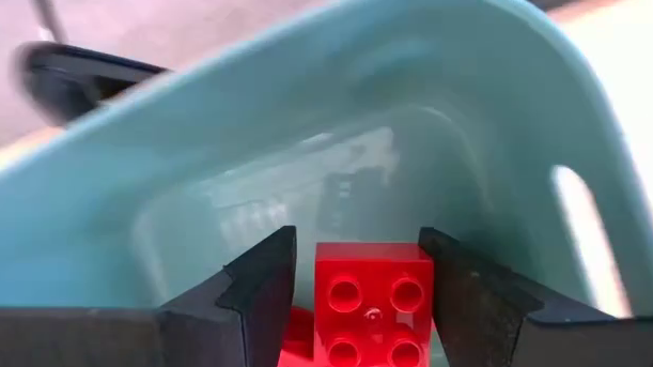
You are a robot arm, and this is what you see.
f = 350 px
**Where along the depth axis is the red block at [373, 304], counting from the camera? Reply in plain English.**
In this image, the depth of the red block at [373, 304] is roughly 0.091 m.

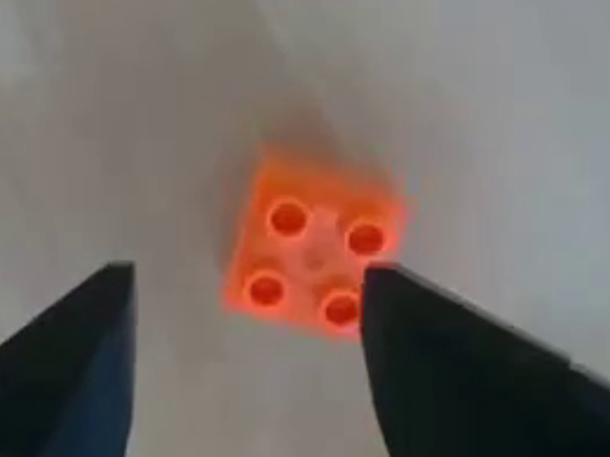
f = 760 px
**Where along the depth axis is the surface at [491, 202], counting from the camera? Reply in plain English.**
In this image, the depth of the surface at [491, 202] is roughly 0.189 m.

